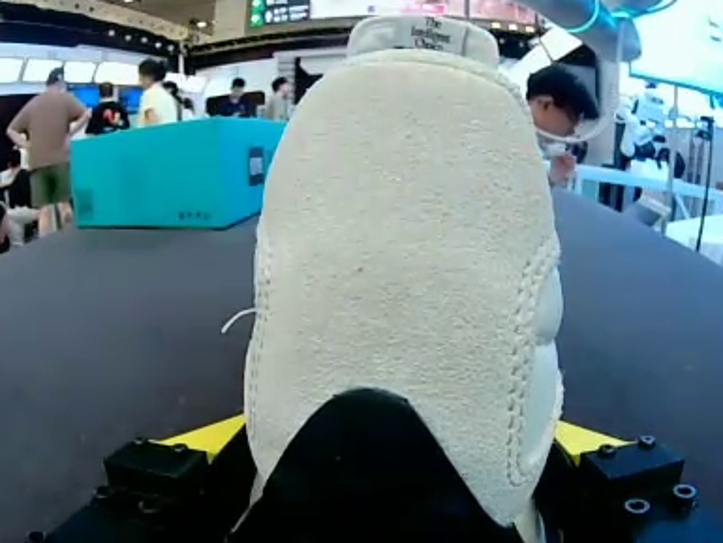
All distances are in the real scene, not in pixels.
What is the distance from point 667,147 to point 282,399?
8.781ft

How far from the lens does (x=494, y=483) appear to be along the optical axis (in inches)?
2.48

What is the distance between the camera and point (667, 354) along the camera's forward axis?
187 millimetres

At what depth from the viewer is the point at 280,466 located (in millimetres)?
63

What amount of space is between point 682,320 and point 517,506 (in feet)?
0.883

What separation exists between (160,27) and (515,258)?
28.623 feet

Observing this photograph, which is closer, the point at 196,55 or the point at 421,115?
the point at 421,115

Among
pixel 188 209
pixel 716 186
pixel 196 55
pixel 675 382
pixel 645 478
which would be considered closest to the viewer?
pixel 645 478

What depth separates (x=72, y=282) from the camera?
29.8 cm

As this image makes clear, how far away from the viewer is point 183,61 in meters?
6.390

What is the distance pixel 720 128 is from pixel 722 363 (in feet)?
10.013

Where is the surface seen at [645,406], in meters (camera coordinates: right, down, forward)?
(0.134, 0.066, 0.146)

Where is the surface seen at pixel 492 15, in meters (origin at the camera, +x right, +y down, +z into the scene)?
(2.092, -4.274, 5.361)

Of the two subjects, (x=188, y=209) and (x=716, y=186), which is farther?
(x=716, y=186)

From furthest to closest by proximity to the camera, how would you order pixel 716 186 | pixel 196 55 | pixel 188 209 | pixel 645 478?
pixel 196 55 → pixel 716 186 → pixel 188 209 → pixel 645 478

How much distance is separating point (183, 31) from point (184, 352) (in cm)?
861.7

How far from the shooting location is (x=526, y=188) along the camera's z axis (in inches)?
2.78

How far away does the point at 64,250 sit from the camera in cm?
39.7

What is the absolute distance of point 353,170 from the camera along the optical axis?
73mm

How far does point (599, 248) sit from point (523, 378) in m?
0.438

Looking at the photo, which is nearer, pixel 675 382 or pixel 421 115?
pixel 421 115

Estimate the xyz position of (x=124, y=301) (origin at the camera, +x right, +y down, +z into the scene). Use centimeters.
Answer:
(-18.2, 2.3, 26.6)

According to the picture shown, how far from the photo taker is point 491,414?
2.56 inches
